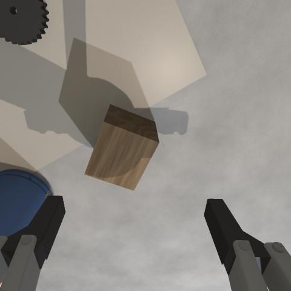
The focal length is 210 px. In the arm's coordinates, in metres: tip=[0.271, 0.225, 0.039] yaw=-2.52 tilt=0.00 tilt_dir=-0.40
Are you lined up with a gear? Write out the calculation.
Gear: pixel (19, 22)
Where the gripper would land: (134, 160)
Offset right in the image ≈ -0.089 m
Offset up in the image ≈ 0.099 m
Image right, in the arm's axes = (cos(yaw), sin(yaw)) = (cos(-2.52), sin(-2.52)) = (-0.813, -0.582)
Image up, in the arm's axes = (-sin(yaw), cos(yaw)) = (0.582, -0.813)
Move = offset right × image right + offset up × image up = -0.089 × (-0.813, -0.582) + 0.099 × (0.582, -0.813) = (0.130, -0.029) m
Goal = tip + move = (0.271, 0.225) + (0.130, -0.029) = (0.401, 0.196) m
Distance to move = √(0.130² + (-0.029)²) = 0.133 m
Lined up (within 0.02 m)? 0.133 ≥ 0.02, so no
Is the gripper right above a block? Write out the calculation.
Block: pixel (123, 148)
Where the gripper would land: (134, 160)
Offset right in the image ≈ -0.009 m
Offset up in the image ≈ 0.011 m
Image right, in the arm's axes = (cos(yaw), sin(yaw)) = (cos(-2.52), sin(-2.52)) = (-0.813, -0.582)
Image up, in the arm's axes = (-sin(yaw), cos(yaw)) = (0.582, -0.813)
Move = offset right × image right + offset up × image up = -0.009 × (-0.813, -0.582) + 0.011 × (0.582, -0.813) = (0.014, -0.004) m
Goal = tip + move = (0.271, 0.225) + (0.014, -0.004) = (0.285, 0.221) m
Distance to move = √(0.014² + (-0.004)²) = 0.015 m
Lined up (within 0.02 m)? 0.015 < 0.02, so yes
